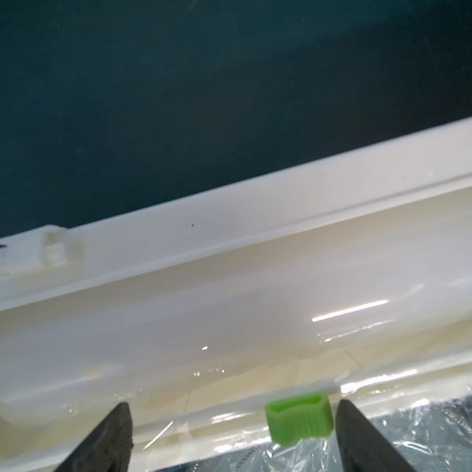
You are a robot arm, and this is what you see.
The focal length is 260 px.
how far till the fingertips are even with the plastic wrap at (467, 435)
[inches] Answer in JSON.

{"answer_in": 1.6}

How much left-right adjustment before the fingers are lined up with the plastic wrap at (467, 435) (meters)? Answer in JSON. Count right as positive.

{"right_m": 0.154}

